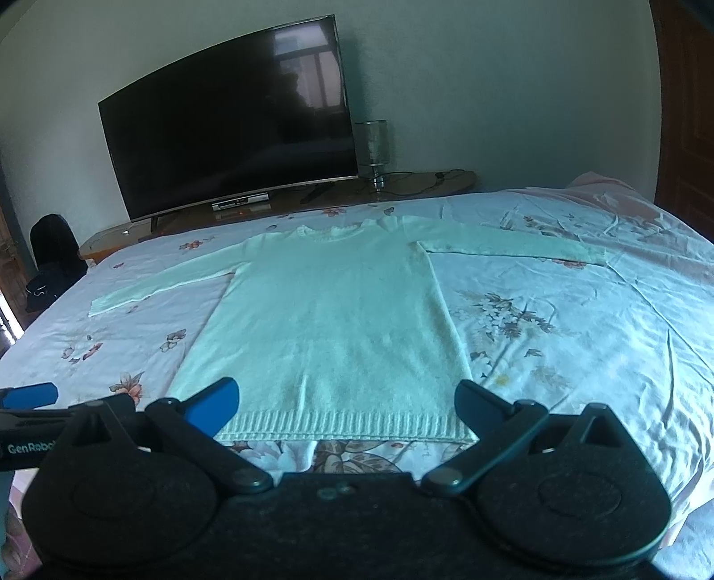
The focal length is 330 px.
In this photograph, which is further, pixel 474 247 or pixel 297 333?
pixel 474 247

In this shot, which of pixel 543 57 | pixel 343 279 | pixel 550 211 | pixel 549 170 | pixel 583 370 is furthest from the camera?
pixel 549 170

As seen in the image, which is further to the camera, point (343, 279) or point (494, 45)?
point (494, 45)

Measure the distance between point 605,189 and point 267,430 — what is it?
1055 millimetres

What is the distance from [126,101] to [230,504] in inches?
69.24

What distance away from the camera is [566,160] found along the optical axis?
1.30 meters

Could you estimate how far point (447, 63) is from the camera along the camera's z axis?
3.790ft

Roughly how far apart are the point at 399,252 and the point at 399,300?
159 mm

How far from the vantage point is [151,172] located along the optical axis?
51.05 inches

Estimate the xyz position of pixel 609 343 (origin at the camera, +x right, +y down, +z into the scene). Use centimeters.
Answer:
(34.3, 5.4, 33.3)

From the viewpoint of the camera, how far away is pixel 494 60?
3.625 feet

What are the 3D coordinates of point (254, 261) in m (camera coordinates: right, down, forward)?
(-0.198, -0.086, 0.670)

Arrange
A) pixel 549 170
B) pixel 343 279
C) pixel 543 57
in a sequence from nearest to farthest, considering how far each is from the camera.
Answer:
pixel 343 279
pixel 543 57
pixel 549 170

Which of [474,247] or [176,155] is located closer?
[474,247]

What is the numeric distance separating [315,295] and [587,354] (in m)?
0.41

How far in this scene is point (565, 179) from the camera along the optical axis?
1.35 m

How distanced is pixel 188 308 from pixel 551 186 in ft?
5.56

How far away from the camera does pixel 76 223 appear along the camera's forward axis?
177.5cm

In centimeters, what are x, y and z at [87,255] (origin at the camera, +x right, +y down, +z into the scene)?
(-149.0, -27.2, 143.8)

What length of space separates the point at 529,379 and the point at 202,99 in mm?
1471

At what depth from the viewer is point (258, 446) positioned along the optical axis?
30.4 cm

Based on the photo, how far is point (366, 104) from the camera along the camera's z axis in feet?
4.31

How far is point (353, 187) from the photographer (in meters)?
1.34
